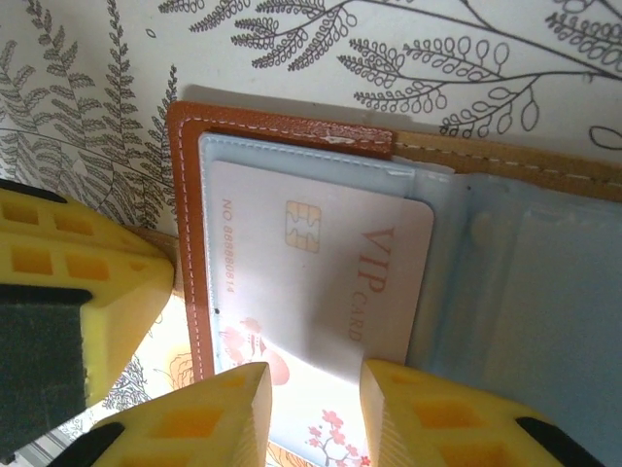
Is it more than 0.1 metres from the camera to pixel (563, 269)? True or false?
False

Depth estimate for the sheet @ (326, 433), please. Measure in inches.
It's about 4.4 inches away.

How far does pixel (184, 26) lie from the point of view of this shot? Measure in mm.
It's 90 millimetres away.

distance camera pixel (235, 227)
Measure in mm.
Pixel (235, 227) sits about 96 millimetres away.

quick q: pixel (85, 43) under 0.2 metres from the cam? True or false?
True

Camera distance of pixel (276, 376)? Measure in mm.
I'd estimate 110 millimetres.

